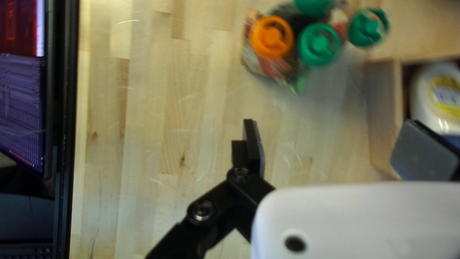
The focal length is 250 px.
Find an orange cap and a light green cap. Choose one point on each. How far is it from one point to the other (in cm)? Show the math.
Orange cap: pixel (272, 35), depth ≈ 19.9 cm
Light green cap: pixel (318, 40), depth ≈ 20.0 cm
Difference across the image ≈ 3.7 cm
Depth difference = 20.0 - 19.9 = 0.1 cm
Total distance = sqrt(difference across the image^2 + depth difference^2) = sqrt(3.7^2 + 0.1^2) = 3.7 cm
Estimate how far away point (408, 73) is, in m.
0.33
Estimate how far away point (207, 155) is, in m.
0.38
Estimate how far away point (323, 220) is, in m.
0.07
